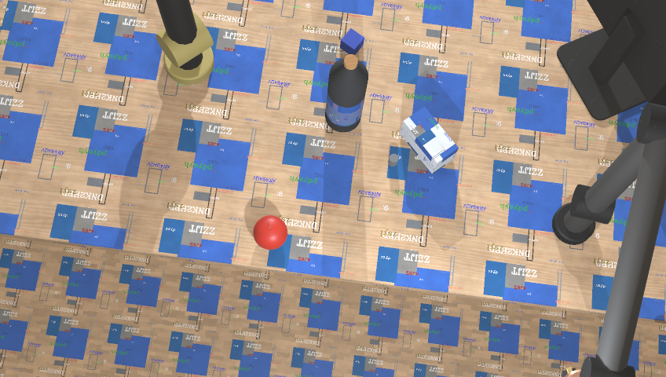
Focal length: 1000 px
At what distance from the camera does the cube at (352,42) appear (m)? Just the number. 2.46
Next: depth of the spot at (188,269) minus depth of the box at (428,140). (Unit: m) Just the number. 0.79
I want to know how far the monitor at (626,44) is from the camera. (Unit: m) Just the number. 2.28
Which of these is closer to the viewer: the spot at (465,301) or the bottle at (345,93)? bottle at (345,93)
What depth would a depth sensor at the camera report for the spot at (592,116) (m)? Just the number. 2.47
